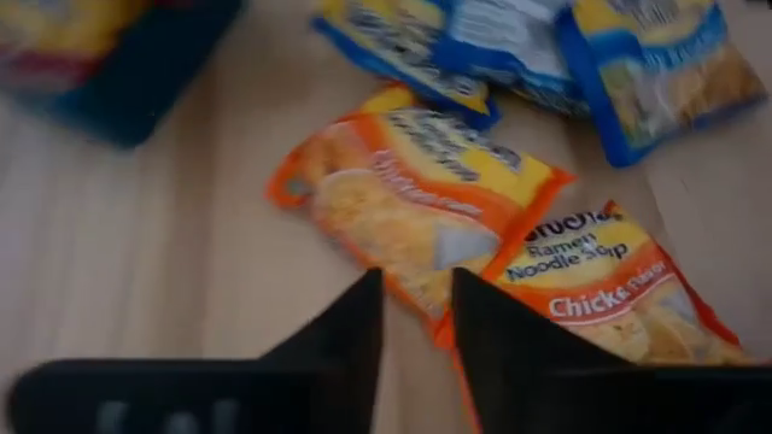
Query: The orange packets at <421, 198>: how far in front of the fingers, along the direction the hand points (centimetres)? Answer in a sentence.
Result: In the pointing direction, the distance still to close between the jaws and the orange packets at <421, 198> is 11.8 cm.
